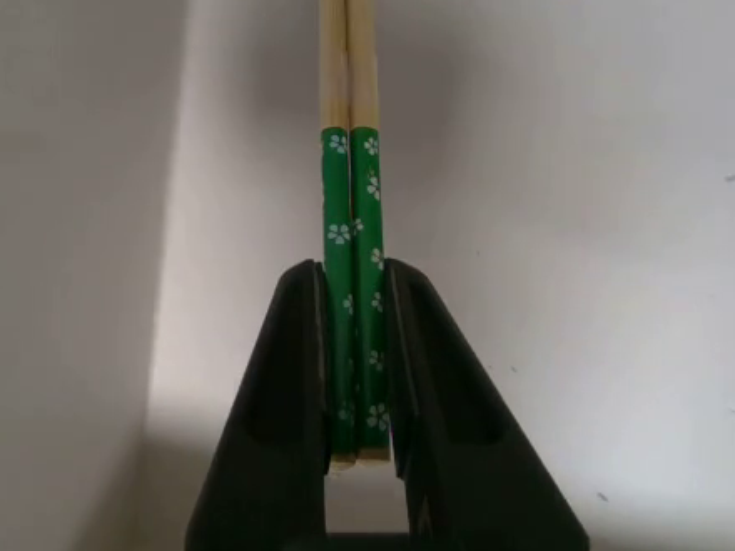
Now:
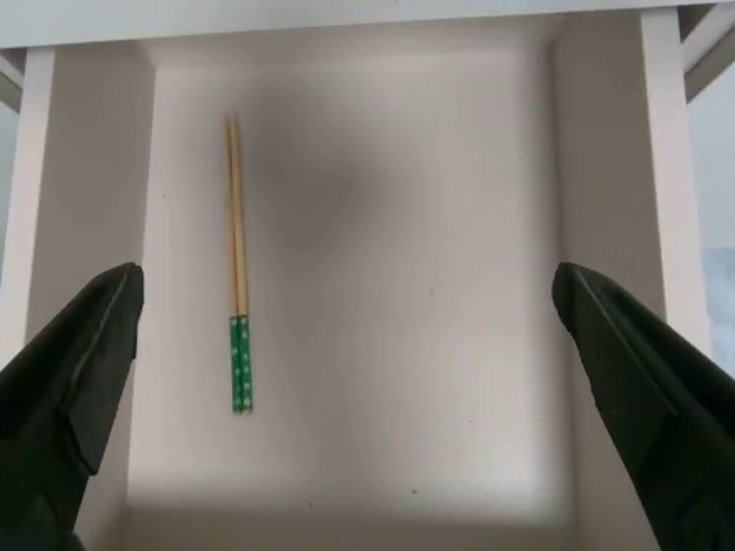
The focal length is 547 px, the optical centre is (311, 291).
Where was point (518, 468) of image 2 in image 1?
out of view
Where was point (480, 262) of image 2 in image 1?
out of view
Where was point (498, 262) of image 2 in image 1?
out of view
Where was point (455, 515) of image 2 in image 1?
[641, 523]
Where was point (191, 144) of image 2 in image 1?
out of view
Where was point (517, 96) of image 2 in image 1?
out of view
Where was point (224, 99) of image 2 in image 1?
out of view
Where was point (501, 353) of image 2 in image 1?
out of view
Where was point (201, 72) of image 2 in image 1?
out of view
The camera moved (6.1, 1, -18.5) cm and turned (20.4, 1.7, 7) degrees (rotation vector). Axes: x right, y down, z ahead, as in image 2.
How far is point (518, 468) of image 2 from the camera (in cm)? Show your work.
Match in image 1: out of view, so can't triangulate
Estimated depth ≈ 38.9 cm
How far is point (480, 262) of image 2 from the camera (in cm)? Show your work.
Match in image 1: out of view, so can't triangulate
Estimated depth ≈ 41.0 cm
